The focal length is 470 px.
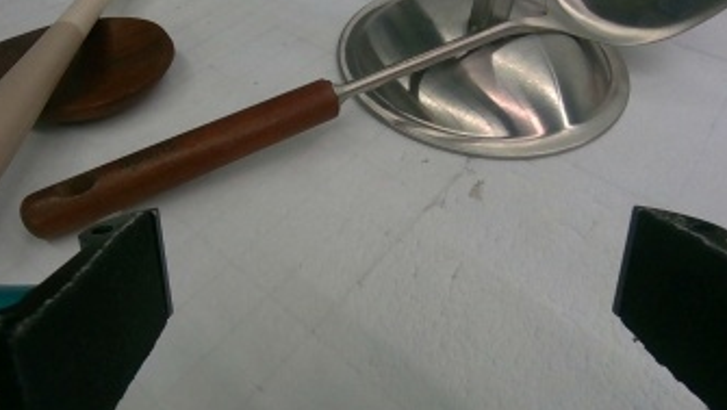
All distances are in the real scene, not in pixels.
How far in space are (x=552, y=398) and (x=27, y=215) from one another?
0.19m

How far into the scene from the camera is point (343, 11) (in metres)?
0.27

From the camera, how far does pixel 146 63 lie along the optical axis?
22.3 cm

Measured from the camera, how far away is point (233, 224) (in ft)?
0.59

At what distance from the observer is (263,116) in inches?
7.43

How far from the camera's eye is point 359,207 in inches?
7.35

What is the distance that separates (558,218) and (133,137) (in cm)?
18.4

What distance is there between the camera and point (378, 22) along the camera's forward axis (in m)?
0.26

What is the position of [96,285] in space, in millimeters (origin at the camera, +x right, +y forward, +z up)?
(-39, 67, -12)

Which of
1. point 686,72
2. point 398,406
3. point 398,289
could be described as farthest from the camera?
point 686,72

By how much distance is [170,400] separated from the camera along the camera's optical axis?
140 mm

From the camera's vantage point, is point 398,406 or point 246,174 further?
point 246,174

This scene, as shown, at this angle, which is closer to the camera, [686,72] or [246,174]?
[246,174]

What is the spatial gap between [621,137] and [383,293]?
0.14m

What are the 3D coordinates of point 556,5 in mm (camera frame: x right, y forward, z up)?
(96, 239, 100)

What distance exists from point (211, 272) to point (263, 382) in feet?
0.15

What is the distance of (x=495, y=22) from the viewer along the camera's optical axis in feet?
0.76

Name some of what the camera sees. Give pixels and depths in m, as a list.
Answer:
- steel utensil stand [519,85]: 0.223 m
- cream ladle [1,126]: 0.173 m
- reddish wooden handle [196,159]: 0.181 m
- dark wooden spoon [85,66]: 0.227 m
